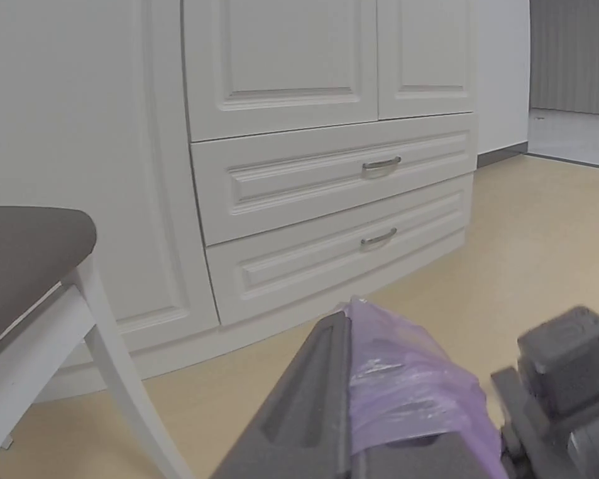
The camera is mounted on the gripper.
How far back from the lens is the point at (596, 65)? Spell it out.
Three thousand five hundred twenty millimetres

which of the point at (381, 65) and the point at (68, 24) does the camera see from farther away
The point at (381, 65)

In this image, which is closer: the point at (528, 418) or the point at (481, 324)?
The point at (528, 418)

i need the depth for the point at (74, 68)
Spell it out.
Three hundred seventy-eight millimetres

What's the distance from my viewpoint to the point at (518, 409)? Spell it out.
One hundred forty-three millimetres

